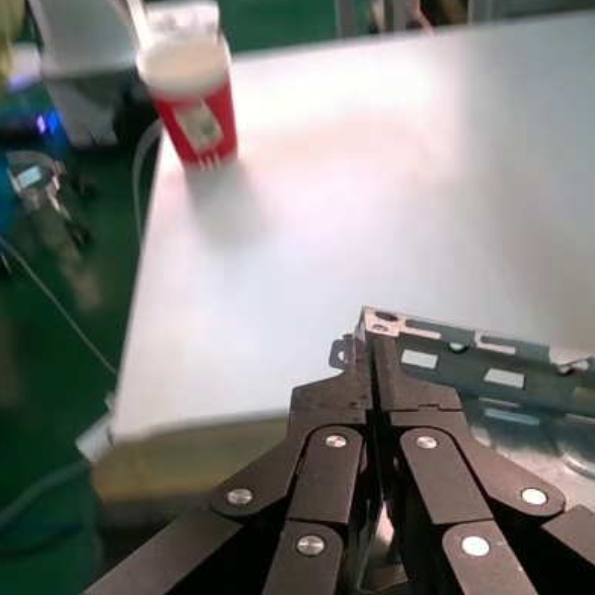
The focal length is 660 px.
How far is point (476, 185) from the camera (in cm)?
56.9
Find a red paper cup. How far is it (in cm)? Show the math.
Location: (185, 64)
Endpoints: (181, 38), (193, 167)
Apparent size = √((193 - 181)² + (167 - 38)²) = 130 px
True size ≈ 11.4 cm
Distance from the camera = focal length × true size / apparent size = 660 × 11.4 / 130 = 57.9 cm
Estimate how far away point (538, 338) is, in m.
0.450
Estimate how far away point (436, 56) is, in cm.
71.8
